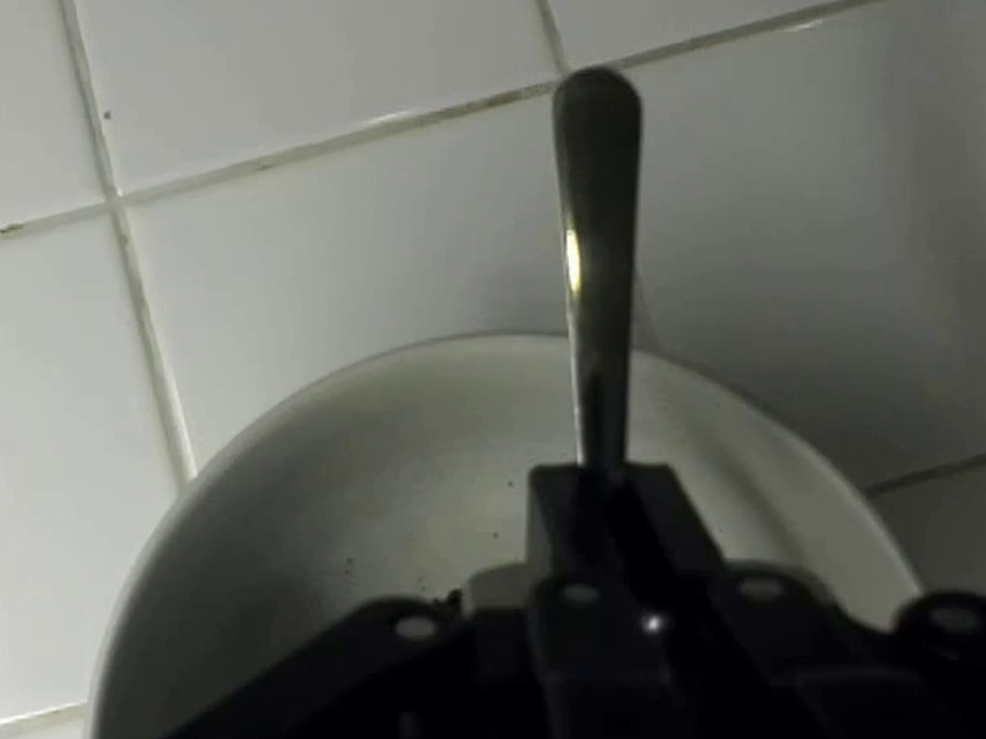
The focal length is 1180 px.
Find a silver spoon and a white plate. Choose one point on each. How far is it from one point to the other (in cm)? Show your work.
Silver spoon: pixel (597, 108), depth ≈ 16.7 cm
White plate: pixel (355, 505), depth ≈ 23.7 cm
Difference in the image plane ≈ 7.3 cm
Depth difference = 23.7 - 16.7 = 7.0 cm
Distance = √(difference in the image plane² + depth difference²) = √(7.3² + 7.0²) = 10.1 cm
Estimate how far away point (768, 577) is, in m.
0.13
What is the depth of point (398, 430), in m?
0.22
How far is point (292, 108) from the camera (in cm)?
28.2
